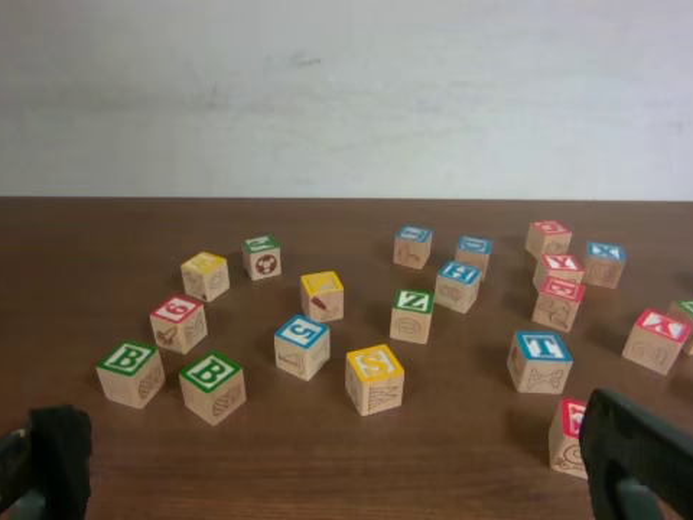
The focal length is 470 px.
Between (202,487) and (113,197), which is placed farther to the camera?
(113,197)

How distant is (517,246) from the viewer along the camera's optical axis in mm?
523

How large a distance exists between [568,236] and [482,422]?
0.251m

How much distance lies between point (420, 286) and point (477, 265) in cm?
5.6

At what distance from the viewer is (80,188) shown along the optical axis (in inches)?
24.42

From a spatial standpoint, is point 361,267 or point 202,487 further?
point 361,267

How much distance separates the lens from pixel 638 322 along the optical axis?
357mm

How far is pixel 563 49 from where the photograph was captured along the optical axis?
539mm

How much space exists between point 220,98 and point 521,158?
0.384 meters

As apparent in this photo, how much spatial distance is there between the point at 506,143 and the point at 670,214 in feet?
0.736

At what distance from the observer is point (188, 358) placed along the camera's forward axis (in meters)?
0.354

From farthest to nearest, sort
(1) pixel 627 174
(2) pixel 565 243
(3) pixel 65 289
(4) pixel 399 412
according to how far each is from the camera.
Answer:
(1) pixel 627 174 → (2) pixel 565 243 → (3) pixel 65 289 → (4) pixel 399 412

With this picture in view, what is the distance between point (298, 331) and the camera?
337 mm

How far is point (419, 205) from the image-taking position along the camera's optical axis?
0.614m

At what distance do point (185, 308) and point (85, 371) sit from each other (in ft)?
0.281

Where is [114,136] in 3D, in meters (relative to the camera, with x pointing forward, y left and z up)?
(0.583, 0.297, 0.158)

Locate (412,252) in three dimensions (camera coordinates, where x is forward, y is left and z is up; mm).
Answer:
(469, -64, 8)

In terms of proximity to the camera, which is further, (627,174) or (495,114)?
(627,174)

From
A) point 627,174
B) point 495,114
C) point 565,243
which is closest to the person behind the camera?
point 565,243

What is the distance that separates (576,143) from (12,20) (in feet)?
2.249

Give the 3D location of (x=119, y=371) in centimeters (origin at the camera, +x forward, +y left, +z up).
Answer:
(29.7, 14.8, -7.3)

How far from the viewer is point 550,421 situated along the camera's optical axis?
0.314 meters

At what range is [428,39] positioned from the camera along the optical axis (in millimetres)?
532
